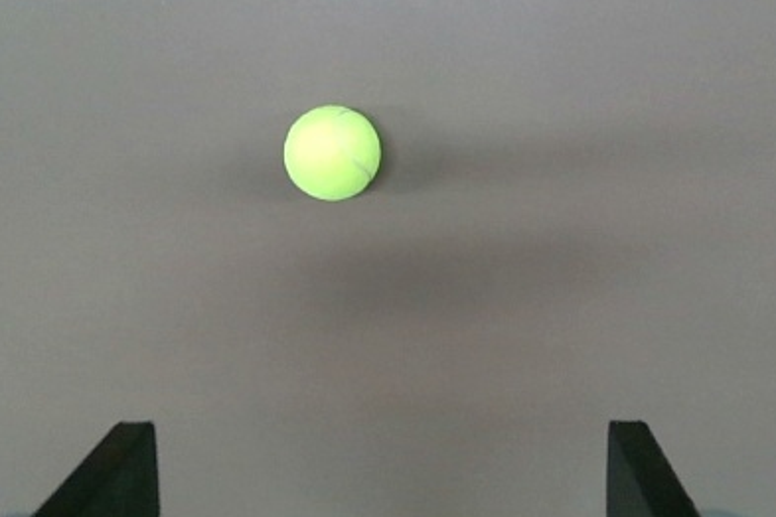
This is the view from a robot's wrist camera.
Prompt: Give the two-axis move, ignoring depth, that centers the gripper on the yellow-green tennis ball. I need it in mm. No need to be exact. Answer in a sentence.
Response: Correction is 56 mm left and 37 mm up.

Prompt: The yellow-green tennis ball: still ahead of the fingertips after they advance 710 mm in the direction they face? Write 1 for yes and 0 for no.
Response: 0

